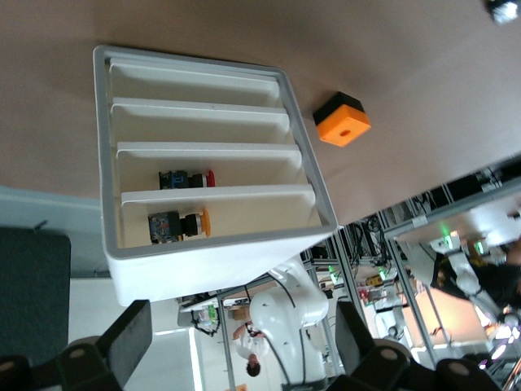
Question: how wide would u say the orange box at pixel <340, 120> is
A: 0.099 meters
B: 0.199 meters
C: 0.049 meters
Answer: A

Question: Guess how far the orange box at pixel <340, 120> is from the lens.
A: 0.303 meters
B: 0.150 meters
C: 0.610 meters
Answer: C

